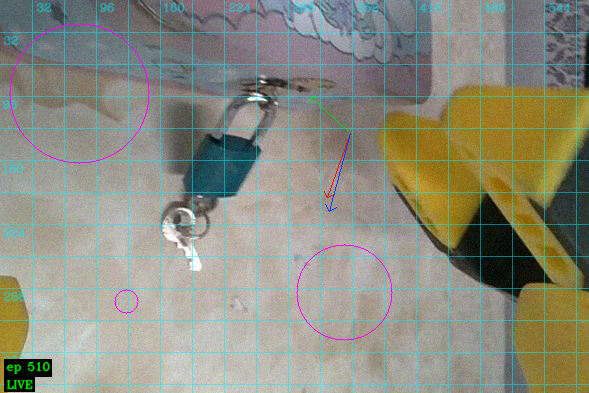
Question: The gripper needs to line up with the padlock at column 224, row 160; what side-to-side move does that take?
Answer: 0.7 in left.

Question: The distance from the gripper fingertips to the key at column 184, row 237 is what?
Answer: Approximately 4.7 in.

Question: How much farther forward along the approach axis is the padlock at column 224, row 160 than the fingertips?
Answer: Approximately 3.8 in.

